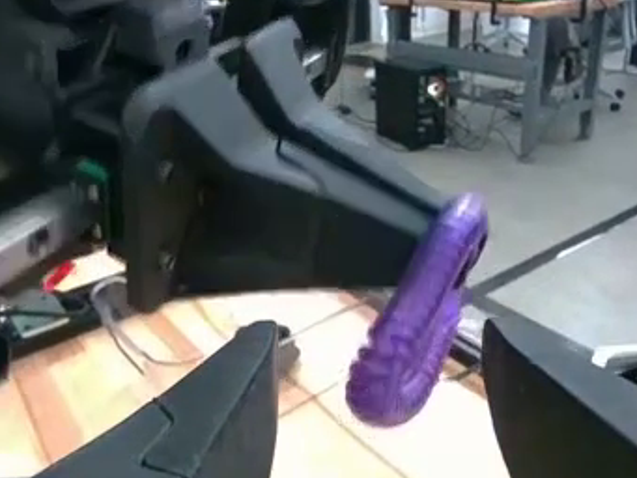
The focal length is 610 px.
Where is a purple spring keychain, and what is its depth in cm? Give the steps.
Location: (410, 338)
Edge pixels: (367, 423), (483, 210)
Apparent span = sqrt((483 - 367)**2 + (423 - 210)**2) = 243 px
Physical span ~ 5.2 cm
Distance from the camera = focal length * physical span / apparent span = 610 * 5.2 / 243 = 13.1 cm
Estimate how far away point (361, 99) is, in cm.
466.8
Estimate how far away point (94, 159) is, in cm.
13.2
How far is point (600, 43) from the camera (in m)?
3.64
